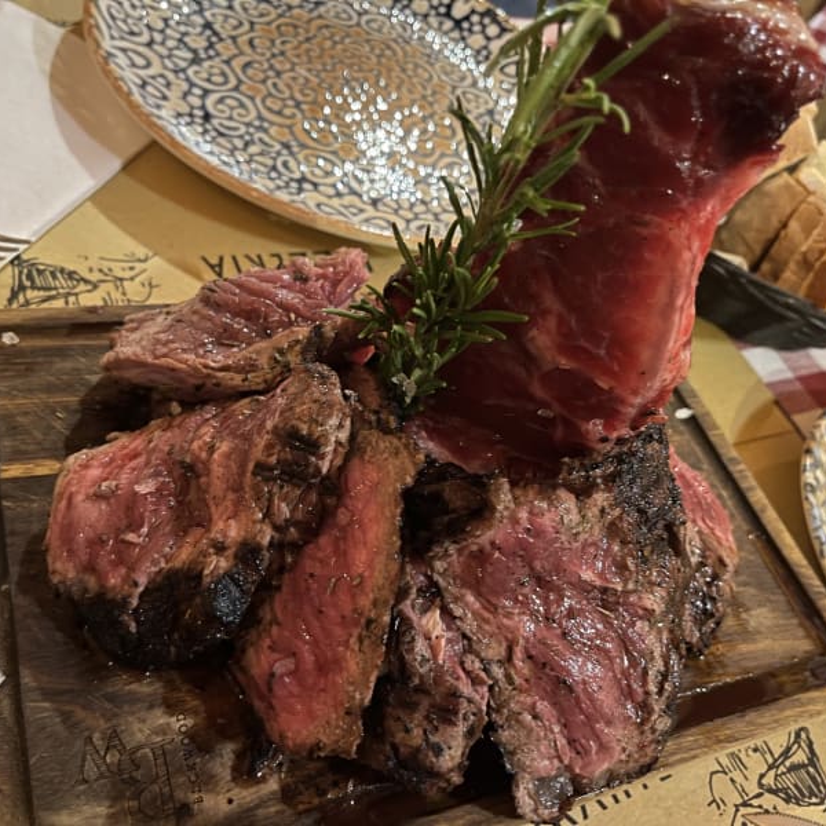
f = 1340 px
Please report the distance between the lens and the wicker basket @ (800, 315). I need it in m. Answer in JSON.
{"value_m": 0.685}
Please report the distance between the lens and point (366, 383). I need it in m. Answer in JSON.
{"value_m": 0.498}
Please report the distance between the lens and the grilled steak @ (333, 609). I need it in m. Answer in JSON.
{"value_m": 0.476}
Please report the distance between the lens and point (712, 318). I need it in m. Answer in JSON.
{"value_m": 0.714}
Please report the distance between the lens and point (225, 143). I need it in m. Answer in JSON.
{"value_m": 0.646}
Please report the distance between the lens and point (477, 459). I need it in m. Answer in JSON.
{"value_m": 0.496}
